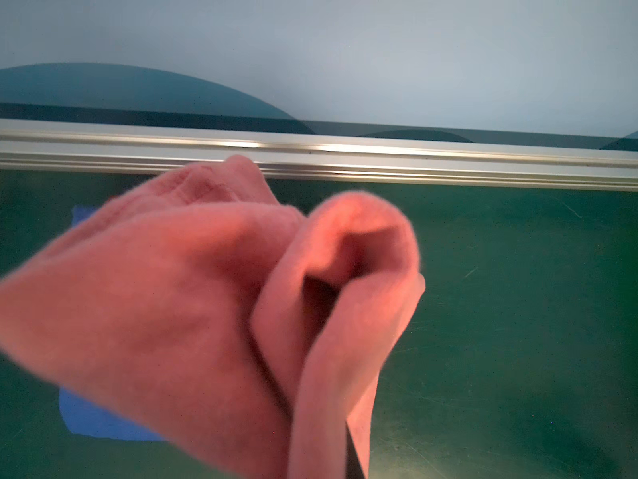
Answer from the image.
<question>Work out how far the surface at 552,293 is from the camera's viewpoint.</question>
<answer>36.2 cm</answer>
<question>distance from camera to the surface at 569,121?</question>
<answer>32.2 cm</answer>
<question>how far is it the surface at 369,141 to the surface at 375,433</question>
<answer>30.4 cm</answer>
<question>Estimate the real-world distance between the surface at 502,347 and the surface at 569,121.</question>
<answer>25.9 cm</answer>
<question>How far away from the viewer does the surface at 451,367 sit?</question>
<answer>32.5 cm</answer>
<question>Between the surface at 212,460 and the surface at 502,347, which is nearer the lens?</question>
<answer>the surface at 212,460</answer>
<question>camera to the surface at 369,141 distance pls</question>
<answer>29.1 cm</answer>
